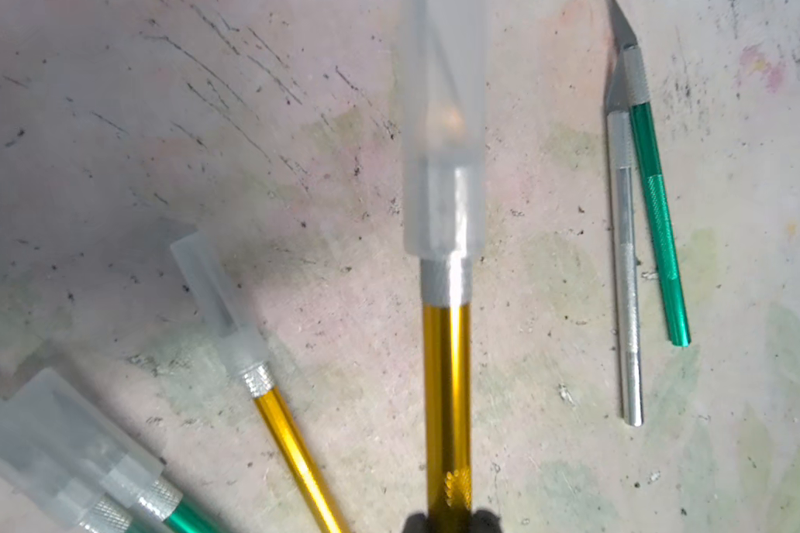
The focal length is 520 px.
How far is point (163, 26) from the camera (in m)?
0.144
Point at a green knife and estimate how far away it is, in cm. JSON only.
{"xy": [645, 139], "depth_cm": 20.0}
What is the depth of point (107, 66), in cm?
14.0
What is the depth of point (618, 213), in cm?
19.7
